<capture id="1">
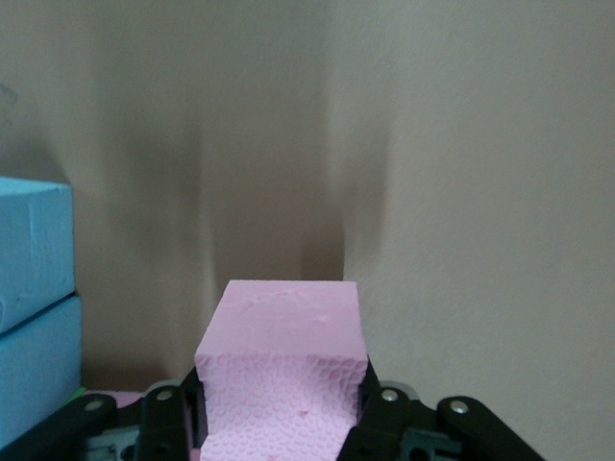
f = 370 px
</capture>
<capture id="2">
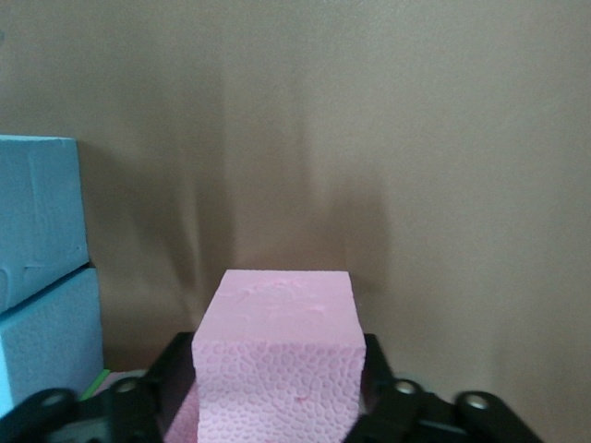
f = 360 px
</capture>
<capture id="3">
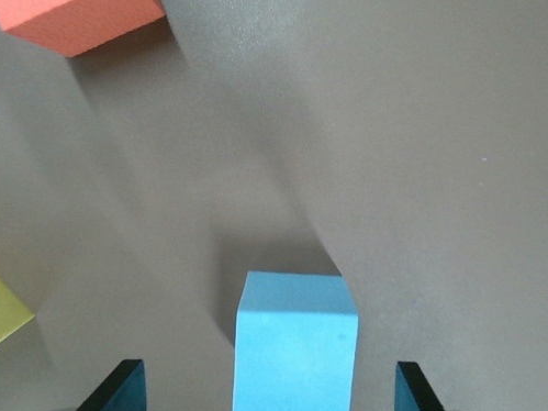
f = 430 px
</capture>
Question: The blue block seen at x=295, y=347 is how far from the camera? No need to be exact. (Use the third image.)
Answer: Roughly 21 cm from the viewpoint.

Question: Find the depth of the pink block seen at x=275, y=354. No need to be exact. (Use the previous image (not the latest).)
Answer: Close to 12 cm.

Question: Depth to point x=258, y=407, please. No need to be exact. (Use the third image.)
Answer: Somewhere near 21 cm.

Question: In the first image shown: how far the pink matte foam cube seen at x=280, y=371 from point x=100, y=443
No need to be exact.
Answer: Close to 5 cm.

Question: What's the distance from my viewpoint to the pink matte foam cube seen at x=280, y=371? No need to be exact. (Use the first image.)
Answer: Roughly 12 cm.

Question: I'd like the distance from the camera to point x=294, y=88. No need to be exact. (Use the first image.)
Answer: Depth: 18 cm.

